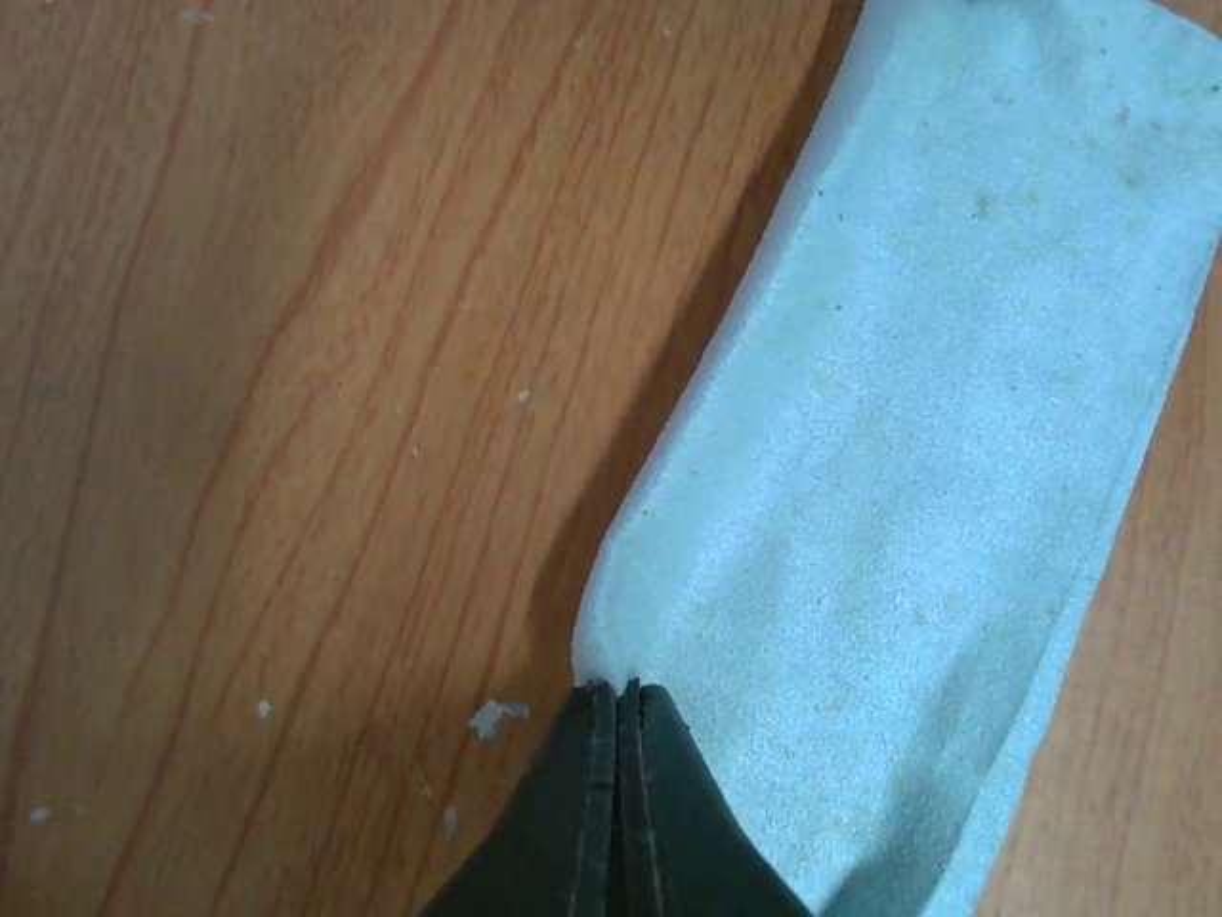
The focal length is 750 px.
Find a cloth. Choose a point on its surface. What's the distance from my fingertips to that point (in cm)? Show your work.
Where the fingertips would meet: at (615, 734), depth ≈ 9.5 cm
Cloth: at (917, 438), depth ≈ 10.3 cm
Ahead = object depth - fingertip depth = 10.3 - 9.5 = 0.8 cm
Right of the fingertips ≈ 4.2 cm
Down from the fingertips ≈ -3.8 cm
Distance = √(ahead² + right² + down²) = √(0.8² + 4.2² + (-3.8)²) = 5.7 cm
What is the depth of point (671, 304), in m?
0.105
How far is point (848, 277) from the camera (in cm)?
10.4
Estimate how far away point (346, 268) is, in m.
0.102
